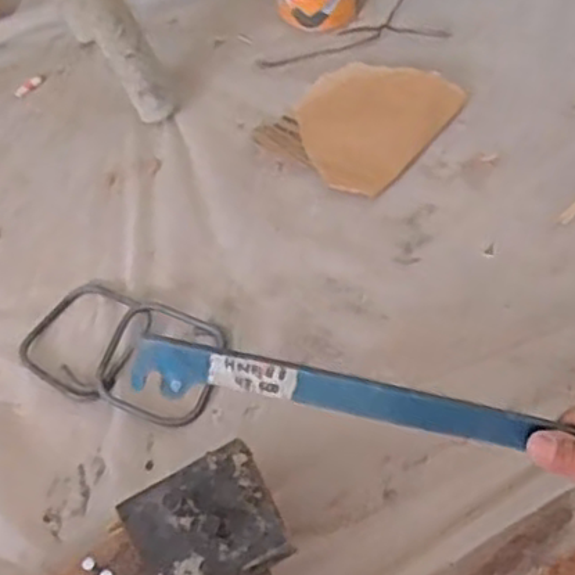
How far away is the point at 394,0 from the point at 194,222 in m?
0.34

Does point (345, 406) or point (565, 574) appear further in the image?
point (565, 574)

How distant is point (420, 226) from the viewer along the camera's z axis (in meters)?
0.74

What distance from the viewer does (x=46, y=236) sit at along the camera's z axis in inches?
30.64

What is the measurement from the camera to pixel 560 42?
32.97 inches

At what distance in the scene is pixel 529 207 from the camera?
74.2 centimetres

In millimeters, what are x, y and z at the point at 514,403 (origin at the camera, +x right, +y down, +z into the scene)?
(184, 94, 642)

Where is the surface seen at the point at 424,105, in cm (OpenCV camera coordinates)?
(13.8, -18.1, 79.8)

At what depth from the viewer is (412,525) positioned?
0.61 metres

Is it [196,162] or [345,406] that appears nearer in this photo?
[345,406]

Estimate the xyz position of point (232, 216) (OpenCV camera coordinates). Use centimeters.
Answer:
(-5.1, -6.6, 76.0)

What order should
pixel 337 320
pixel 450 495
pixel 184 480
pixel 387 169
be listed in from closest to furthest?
pixel 184 480
pixel 450 495
pixel 337 320
pixel 387 169

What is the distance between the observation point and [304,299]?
0.71 meters

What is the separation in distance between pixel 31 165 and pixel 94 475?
0.34m

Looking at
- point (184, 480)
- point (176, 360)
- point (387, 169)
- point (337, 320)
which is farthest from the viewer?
point (387, 169)

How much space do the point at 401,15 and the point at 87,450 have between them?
0.55 m

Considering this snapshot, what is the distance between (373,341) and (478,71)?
32.3 centimetres

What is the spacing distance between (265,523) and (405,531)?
13.8 cm

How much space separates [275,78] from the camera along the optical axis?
2.768 feet

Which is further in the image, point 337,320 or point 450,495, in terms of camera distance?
point 337,320

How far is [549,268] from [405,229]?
0.13m

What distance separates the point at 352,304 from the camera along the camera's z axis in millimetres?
705

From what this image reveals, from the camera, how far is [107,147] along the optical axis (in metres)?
0.83
